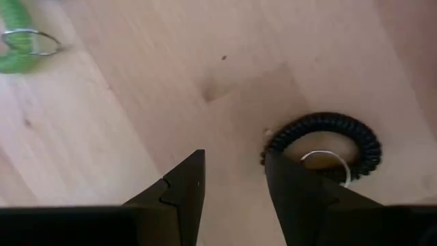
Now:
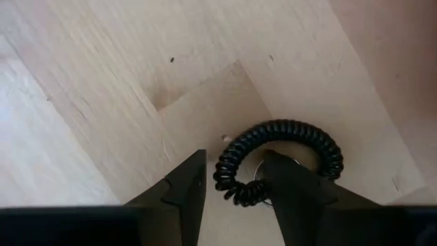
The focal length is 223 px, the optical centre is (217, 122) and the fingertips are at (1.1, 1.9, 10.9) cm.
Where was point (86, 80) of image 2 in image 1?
[144, 73]
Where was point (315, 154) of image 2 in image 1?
[355, 145]
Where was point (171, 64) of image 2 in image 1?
[223, 62]
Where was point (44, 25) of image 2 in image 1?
[112, 22]
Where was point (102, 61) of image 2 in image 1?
[161, 57]
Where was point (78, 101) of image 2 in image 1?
[135, 91]
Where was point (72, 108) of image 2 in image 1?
[129, 97]
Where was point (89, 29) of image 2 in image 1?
[151, 27]
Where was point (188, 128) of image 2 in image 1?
[233, 120]
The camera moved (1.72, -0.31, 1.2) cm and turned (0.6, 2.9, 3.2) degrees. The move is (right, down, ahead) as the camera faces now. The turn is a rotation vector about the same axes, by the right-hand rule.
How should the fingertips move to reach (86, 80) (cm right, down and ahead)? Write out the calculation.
In image 1: (144, 73)
Lens distortion: small
With the camera's turn undone = (144, 73) rotated by (-0.6, -2.9, -3.2) degrees = (129, 79)
Disparity in x = 129 - 86 = 43 px
Pixels from centre = 129 - 217 = -88 px
Depth = (focal length * move right - pixels from centre * move ahead) / disparity = (223 * 1.72 - (-88) * 1.2) / 43 = (383.56 - (-105.6)) / 43 = 489.16 / 43 = 11.4 cm
Right of the camera = (x - centre x) * depth / focal length = (86 - 217) * 11.4 / 223 = -6.7 cm
Down from the camera = (y - centre y) * depth / focal length = (80 - 122) * 11.4 / 223 = -2.1 cm
Offset = (right, down, depth) - fingertips = (-6.7, -2.1, 11.4) - (1.1, 1.9, 10.9) = (-7.8, -4.0, 0.5) cm
Would the fingertips close on that exact spot? no
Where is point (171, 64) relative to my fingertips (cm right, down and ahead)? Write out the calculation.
In image 1: (223, 62)
Lens distortion: small
With the camera's turn undone = (223, 62) rotated by (-0.6, -2.9, -3.2) degrees = (208, 65)
Disparity in x = 208 - 171 = 37 px
Pixels from centre = 208 - 217 = -9 px
Depth = (focal length * move right - pixels from centre * move ahead) / disparity = (223 * 1.72 - (-9) * 1.2) / 37 = (383.56 - (-10.8)) / 37 = 394.36 / 37 = 10.7 cm
Right of the camera = (x - centre x) * depth / focal length = (171 - 217) * 10.7 / 223 = -2.2 cm
Down from the camera = (y - centre y) * depth / focal length = (64 - 122) * 10.7 / 223 = -2.8 cm
Offset = (right, down, depth) - fingertips = (-2.2, -2.8, 10.7) - (1.1, 1.9, 10.9) = (-3.3, -4.7, -0.2) cm
Would the fingertips close on that exact spot? no
